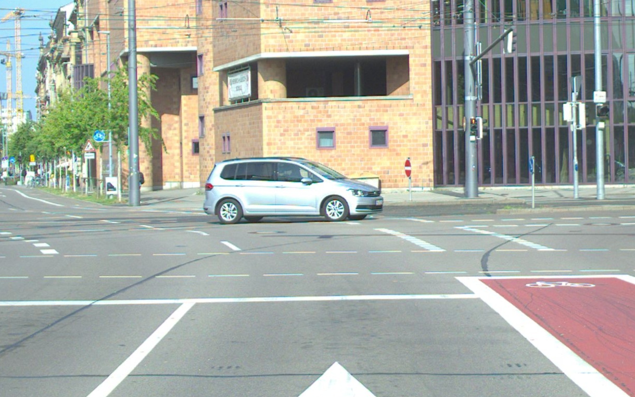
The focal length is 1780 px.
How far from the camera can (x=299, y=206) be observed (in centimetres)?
4396

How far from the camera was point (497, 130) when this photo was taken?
240 ft

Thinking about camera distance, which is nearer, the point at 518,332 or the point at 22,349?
the point at 22,349

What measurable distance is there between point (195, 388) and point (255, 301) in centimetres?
698

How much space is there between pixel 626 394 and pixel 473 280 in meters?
10.4

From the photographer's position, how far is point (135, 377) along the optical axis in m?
12.3

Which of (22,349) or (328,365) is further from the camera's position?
(22,349)

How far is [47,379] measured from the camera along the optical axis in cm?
1231

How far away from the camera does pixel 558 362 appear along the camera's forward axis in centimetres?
1298

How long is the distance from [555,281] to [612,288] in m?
1.23

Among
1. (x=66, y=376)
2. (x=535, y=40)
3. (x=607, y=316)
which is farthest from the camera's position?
(x=535, y=40)

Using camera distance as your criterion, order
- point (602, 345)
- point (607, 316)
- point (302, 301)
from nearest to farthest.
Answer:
point (602, 345)
point (607, 316)
point (302, 301)

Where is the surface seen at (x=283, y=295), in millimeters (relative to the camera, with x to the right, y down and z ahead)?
(-367, 1048, 19396)

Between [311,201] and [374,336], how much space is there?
94.7ft

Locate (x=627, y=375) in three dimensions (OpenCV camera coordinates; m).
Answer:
(2.13, 1.21, 12.15)

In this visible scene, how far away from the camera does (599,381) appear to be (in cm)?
1197

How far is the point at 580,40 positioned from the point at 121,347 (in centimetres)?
6584

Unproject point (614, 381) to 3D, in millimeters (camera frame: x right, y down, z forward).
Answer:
(1993, 1220, 11886)

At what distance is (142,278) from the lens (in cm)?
2250

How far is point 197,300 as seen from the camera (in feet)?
61.5

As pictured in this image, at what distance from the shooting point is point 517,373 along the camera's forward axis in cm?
1237

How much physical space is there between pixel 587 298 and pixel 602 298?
6.3 inches
